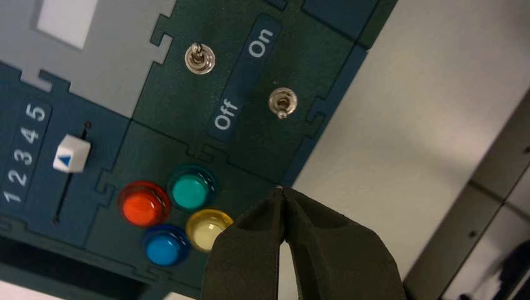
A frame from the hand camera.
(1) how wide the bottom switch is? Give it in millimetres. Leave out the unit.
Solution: 18
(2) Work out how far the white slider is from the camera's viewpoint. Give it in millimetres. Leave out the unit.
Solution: 151
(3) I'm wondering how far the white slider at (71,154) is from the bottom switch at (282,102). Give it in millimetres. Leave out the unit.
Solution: 124
